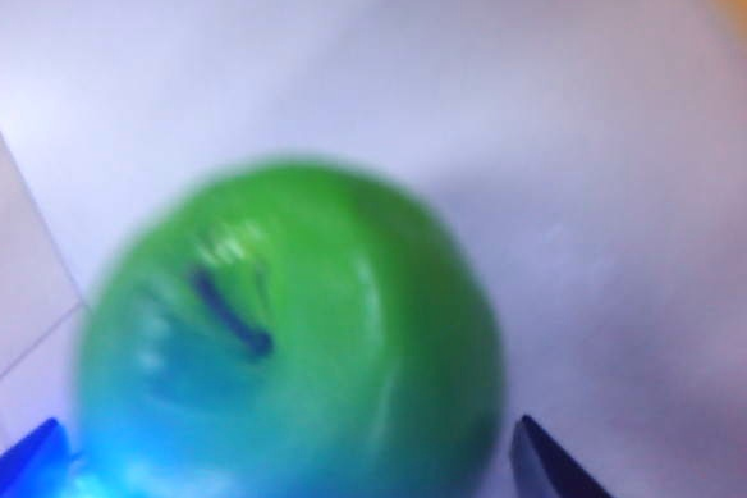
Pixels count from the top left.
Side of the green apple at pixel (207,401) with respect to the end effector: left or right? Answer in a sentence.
With the gripper as reference, the green apple at pixel (207,401) sits to the left.
